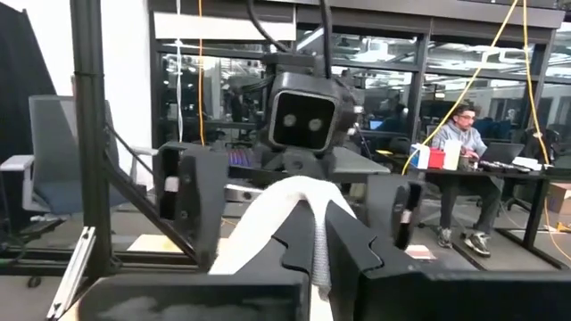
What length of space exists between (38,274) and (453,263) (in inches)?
105.46

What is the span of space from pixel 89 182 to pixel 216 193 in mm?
482

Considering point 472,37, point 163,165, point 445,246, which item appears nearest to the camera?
point 163,165

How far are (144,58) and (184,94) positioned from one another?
56.5 cm

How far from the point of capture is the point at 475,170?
2.228 m

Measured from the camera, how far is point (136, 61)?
311.3 centimetres

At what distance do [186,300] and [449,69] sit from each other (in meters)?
4.137

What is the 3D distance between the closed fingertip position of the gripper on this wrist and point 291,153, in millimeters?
106

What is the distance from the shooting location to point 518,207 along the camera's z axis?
3612mm

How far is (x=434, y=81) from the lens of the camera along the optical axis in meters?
3.524

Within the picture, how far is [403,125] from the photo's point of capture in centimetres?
364.0

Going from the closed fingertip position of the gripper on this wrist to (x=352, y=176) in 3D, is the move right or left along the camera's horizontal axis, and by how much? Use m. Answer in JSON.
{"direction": "right", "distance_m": 0.219}

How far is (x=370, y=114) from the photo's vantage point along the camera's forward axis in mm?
3604

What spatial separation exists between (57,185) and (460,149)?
111.68 inches

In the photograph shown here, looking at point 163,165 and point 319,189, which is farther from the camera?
point 163,165

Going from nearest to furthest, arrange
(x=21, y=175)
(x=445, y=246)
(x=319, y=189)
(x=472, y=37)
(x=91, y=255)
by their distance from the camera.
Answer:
(x=319, y=189) → (x=91, y=255) → (x=21, y=175) → (x=445, y=246) → (x=472, y=37)

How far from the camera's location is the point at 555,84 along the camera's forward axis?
3672mm

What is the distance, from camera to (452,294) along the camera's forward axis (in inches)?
1.38

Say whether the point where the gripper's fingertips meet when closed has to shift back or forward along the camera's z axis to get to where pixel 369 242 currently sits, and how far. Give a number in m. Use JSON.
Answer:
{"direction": "back", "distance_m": 0.039}

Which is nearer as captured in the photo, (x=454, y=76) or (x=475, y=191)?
(x=475, y=191)

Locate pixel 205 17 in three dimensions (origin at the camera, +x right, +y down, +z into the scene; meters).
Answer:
(-0.938, -1.571, 3.148)

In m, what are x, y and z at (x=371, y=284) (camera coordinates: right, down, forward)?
(0.015, 0.023, 0.053)

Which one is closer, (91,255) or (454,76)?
(91,255)

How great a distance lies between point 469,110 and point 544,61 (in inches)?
67.05

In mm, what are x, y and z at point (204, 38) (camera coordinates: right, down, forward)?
(-962, -1355, 3199)

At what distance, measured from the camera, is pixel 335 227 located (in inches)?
3.13

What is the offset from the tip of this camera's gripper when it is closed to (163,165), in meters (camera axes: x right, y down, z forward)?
(-0.094, -0.015, 0.079)
